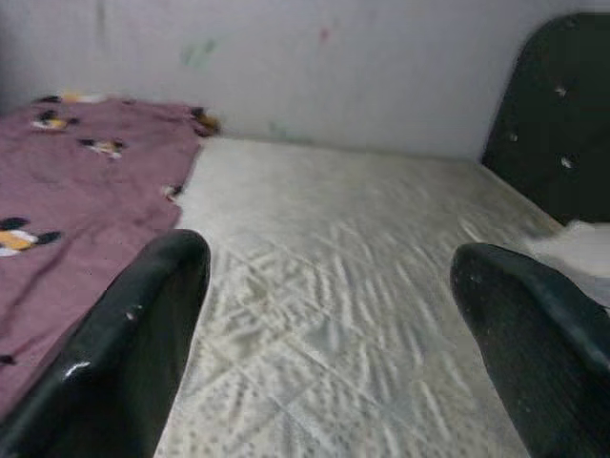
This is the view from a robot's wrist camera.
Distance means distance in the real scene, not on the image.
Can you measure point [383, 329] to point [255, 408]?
Somewhere around 10.2 inches.
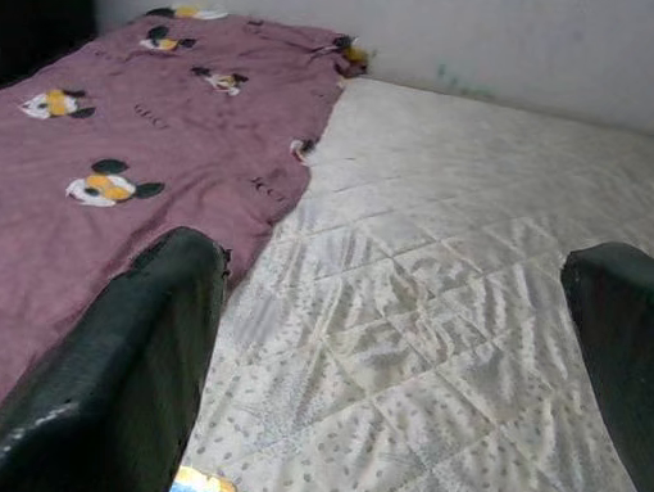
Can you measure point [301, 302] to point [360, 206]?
Somewhere around 10.0 inches.
